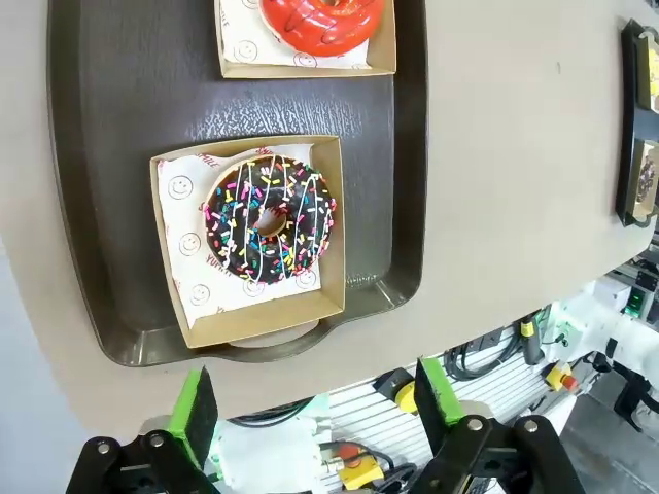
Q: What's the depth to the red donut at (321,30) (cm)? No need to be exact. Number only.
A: 22
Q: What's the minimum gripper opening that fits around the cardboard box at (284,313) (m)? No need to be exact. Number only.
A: 0.13
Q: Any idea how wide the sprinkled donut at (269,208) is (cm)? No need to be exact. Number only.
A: 9
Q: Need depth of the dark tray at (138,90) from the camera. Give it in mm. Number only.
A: 222
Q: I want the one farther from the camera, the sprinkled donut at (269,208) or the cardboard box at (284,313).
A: cardboard box
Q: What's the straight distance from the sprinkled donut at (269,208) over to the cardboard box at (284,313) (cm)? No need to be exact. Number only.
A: 9
